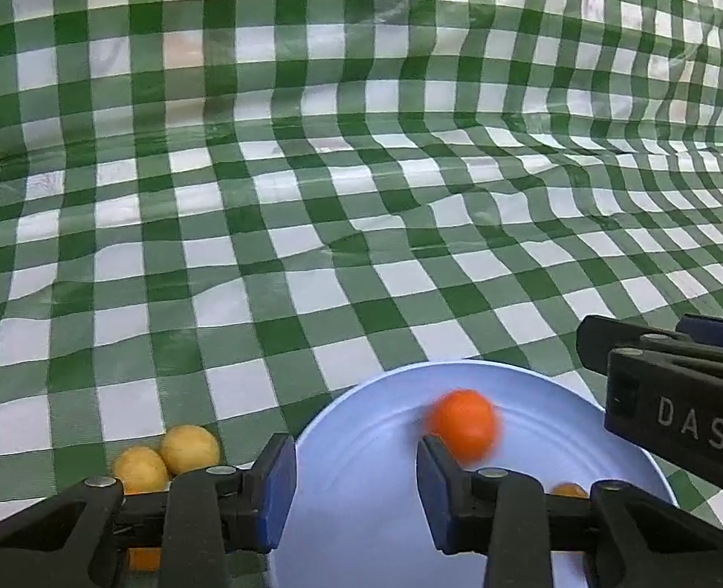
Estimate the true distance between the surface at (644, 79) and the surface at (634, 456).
~20.4 in
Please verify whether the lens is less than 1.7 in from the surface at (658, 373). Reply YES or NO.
NO
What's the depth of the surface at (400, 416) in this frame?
~10.8 in
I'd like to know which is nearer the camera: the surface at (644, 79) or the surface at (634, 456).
The surface at (634, 456)
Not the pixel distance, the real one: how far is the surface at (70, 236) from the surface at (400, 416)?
~10.1 in
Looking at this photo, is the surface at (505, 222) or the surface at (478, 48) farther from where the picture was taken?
The surface at (478, 48)
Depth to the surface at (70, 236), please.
~13.7 in
